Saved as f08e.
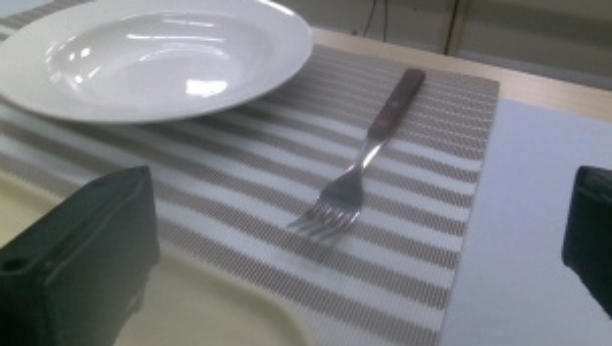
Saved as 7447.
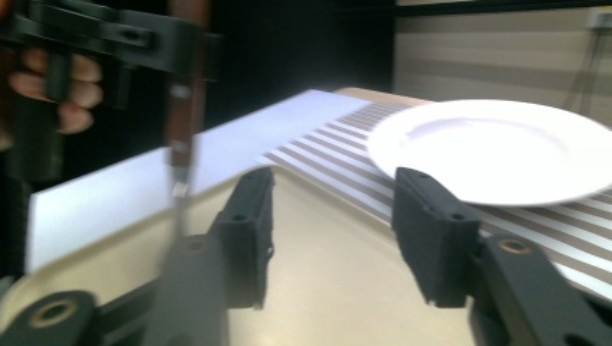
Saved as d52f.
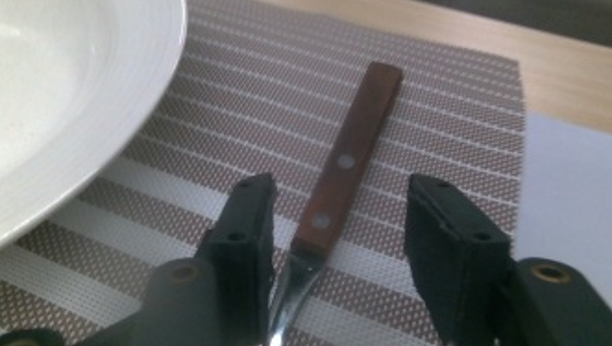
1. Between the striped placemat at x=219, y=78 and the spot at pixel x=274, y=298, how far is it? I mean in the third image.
106 millimetres
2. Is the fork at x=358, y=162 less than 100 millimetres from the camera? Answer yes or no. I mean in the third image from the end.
no
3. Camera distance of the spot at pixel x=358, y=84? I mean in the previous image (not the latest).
1219 millimetres
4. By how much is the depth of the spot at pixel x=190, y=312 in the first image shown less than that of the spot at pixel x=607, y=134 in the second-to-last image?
90 millimetres
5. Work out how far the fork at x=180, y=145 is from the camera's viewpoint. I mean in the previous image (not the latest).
147 millimetres
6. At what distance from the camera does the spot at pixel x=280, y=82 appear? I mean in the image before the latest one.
927 millimetres
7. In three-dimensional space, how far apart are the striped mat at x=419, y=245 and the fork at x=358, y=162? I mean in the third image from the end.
67 millimetres
